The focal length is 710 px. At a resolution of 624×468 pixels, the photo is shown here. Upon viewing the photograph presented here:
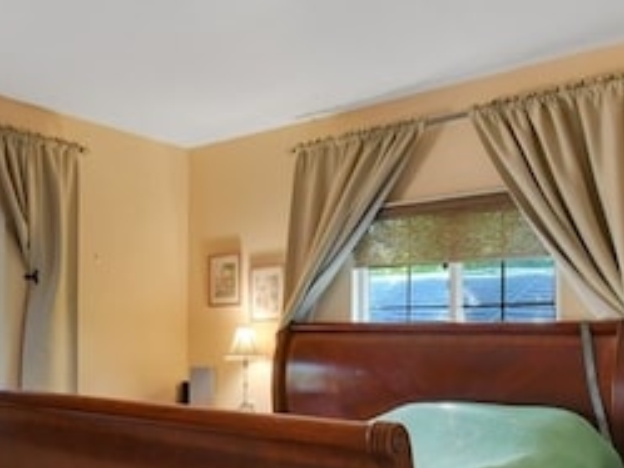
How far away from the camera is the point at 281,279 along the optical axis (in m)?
5.00

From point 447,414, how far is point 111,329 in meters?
2.48

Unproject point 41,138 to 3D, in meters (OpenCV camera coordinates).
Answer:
(-1.76, -0.61, 4.43)

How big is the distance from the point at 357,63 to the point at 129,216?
199 centimetres

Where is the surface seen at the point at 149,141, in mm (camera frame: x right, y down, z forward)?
(-1264, -693, 5378)

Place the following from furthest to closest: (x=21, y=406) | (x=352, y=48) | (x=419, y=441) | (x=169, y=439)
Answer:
(x=352, y=48)
(x=419, y=441)
(x=21, y=406)
(x=169, y=439)

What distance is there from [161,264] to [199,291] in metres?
0.38

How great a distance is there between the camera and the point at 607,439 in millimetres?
3562

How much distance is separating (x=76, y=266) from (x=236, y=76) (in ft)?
5.33

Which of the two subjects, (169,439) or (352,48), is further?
(352,48)

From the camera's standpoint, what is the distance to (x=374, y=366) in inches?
169

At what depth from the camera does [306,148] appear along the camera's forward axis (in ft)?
16.2

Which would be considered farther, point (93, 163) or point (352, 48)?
point (93, 163)

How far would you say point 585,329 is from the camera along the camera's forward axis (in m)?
3.75

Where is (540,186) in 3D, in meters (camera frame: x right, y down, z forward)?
(1.13, -0.22, 4.05)

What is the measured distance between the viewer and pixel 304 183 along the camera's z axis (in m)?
4.89

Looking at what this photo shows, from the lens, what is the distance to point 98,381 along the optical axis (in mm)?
4715

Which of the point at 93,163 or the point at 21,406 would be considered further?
the point at 93,163

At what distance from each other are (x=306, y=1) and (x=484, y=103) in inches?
56.5

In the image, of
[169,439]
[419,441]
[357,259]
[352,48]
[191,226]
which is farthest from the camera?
[191,226]

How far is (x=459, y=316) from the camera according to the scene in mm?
4373

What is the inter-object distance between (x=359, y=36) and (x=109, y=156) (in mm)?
2119

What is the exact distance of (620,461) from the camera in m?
3.50
